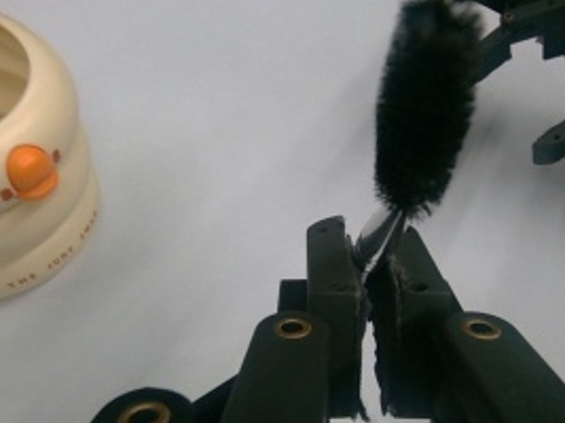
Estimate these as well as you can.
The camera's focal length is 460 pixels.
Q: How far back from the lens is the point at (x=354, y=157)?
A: 0.324 m
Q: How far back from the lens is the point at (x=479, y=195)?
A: 0.330 m
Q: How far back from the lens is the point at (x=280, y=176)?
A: 0.302 m
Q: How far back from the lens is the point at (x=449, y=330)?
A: 0.069 m
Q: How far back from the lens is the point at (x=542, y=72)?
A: 0.434 m
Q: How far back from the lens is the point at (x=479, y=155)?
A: 0.353 m
